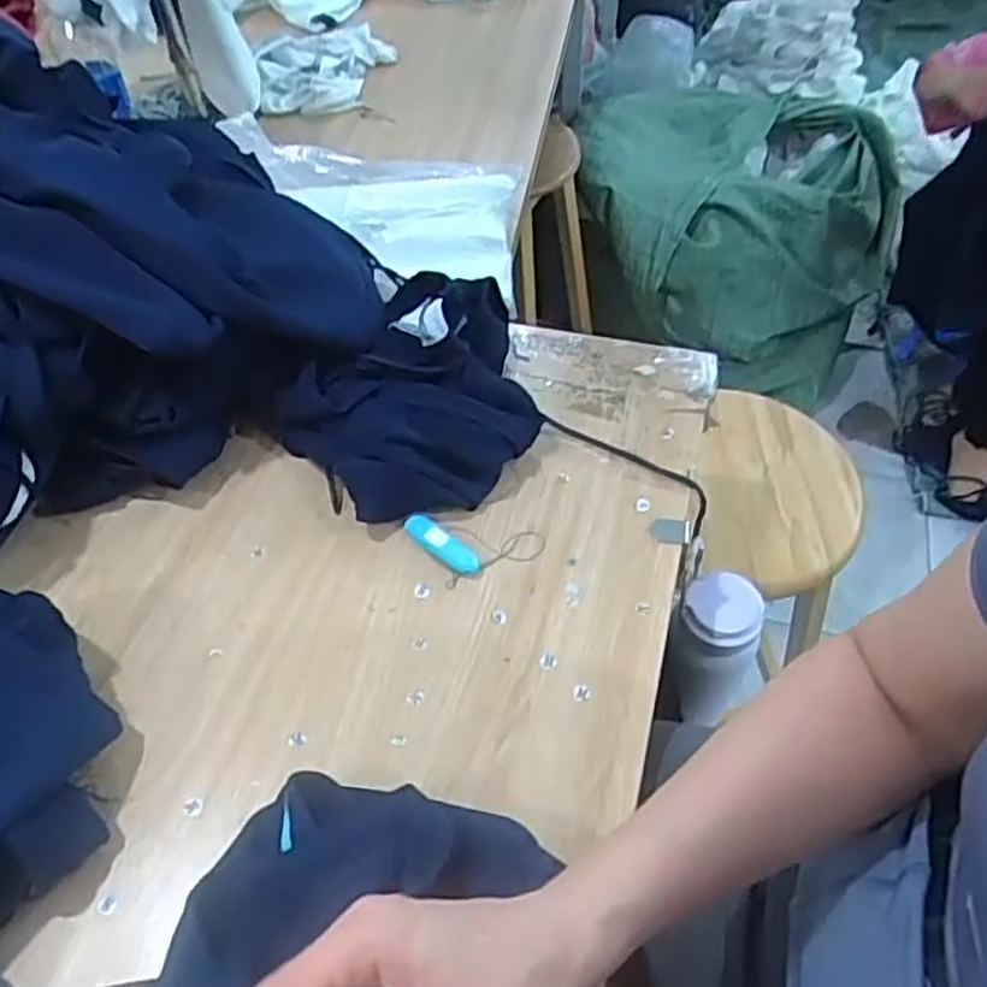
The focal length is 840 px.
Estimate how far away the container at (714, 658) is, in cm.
74.3
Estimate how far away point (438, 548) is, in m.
0.627
